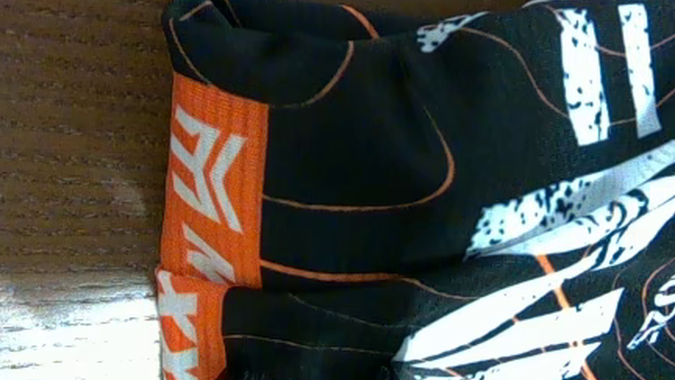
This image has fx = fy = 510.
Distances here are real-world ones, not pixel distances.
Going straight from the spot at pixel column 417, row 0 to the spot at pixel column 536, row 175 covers 5.1 centimetres.
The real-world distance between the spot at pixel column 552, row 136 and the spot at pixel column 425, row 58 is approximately 2.4 centimetres.
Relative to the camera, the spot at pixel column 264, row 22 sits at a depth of 8.4 centimetres.
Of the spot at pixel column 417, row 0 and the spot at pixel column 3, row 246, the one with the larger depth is the spot at pixel column 417, row 0.
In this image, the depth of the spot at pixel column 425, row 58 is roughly 7.5 centimetres.
